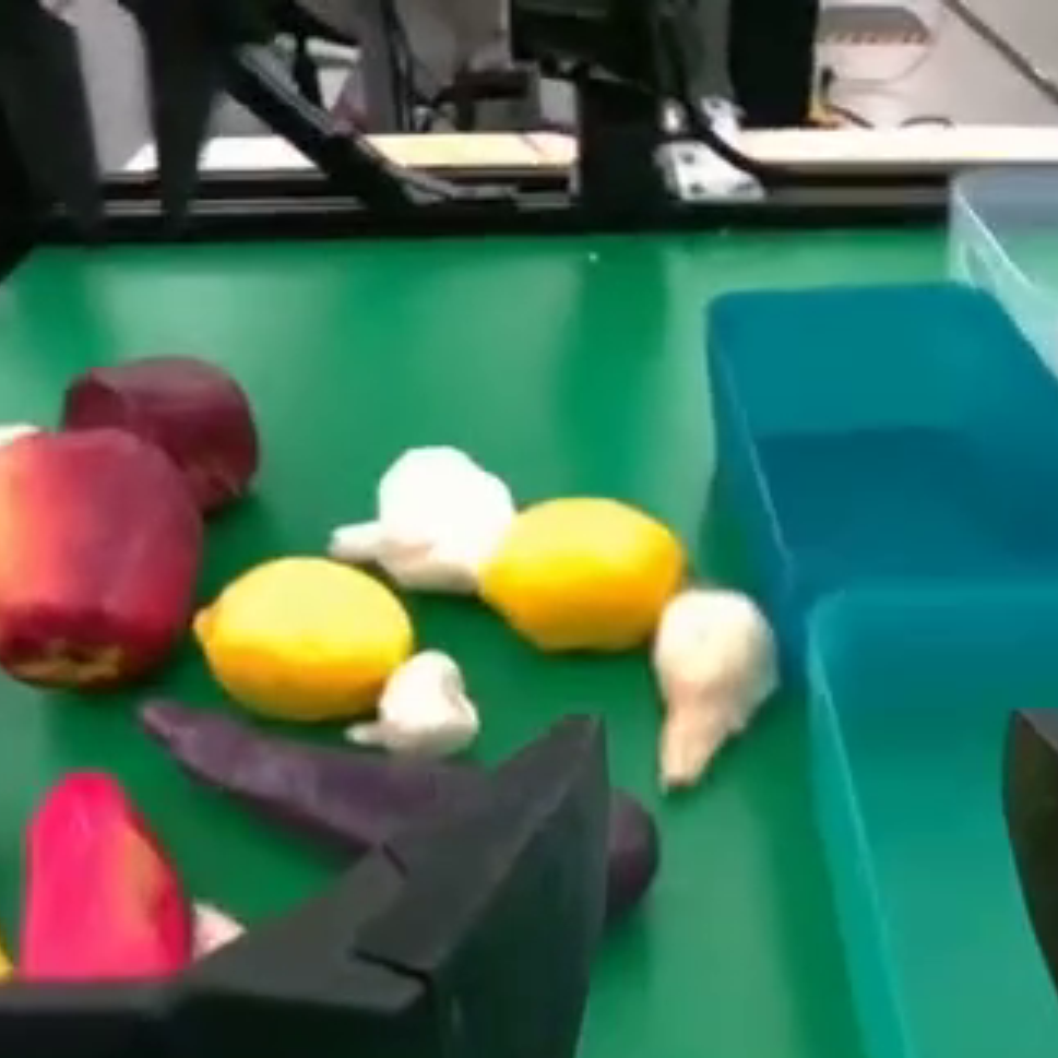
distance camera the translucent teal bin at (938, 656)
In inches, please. 12.8
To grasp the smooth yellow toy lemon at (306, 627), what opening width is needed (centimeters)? 6.7
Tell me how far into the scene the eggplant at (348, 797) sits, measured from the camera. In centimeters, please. 29.9
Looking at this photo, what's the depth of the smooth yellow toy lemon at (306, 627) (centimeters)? 33.4
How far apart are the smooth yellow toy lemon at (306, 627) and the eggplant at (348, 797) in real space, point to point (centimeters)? 6.3
